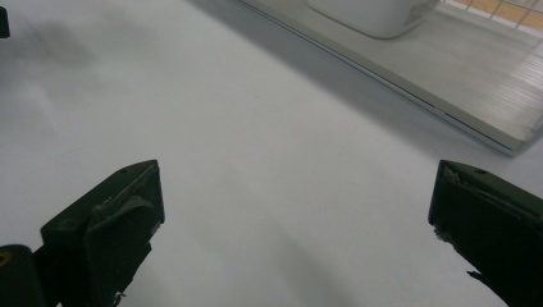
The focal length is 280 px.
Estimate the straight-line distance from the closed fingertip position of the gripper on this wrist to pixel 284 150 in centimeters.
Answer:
9.6

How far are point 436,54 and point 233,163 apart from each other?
0.209m

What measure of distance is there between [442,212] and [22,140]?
0.275 meters

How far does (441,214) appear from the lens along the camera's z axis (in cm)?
8.4

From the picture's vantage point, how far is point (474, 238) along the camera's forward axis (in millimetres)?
74

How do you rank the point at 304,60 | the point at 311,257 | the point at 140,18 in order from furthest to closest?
the point at 140,18 → the point at 304,60 → the point at 311,257

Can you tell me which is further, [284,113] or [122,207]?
[284,113]

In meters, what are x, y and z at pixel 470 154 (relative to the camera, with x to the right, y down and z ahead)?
(0.148, 0.001, 0.206)

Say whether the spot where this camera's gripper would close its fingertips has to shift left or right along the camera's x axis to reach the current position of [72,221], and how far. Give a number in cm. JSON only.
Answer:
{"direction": "left", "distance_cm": 5.0}

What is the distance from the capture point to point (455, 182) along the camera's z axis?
0.079 meters

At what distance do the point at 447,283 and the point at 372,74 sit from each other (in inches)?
6.86

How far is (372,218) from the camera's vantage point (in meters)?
0.177

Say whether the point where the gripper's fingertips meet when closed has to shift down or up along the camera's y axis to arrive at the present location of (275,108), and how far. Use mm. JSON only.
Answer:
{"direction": "up", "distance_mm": 44}

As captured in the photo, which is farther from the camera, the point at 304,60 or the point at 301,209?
the point at 304,60

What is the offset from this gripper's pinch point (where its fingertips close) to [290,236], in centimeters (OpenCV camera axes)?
(0.3, 4.4, 5.7)

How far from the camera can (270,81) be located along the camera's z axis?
0.830ft

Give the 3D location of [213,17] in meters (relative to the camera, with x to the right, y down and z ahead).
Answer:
(-0.067, -0.157, 0.320)

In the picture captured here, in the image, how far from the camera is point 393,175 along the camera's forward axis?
195 millimetres

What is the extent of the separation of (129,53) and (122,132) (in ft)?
0.353

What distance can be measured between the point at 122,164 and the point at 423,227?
208mm

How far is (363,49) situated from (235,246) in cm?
20.5

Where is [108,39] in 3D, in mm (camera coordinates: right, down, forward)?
(-173, -121, 293)

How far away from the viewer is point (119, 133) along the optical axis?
21.7 cm

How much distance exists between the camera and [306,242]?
0.168 meters

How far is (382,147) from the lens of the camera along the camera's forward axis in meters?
0.209

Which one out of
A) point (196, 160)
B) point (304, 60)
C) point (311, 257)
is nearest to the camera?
point (311, 257)
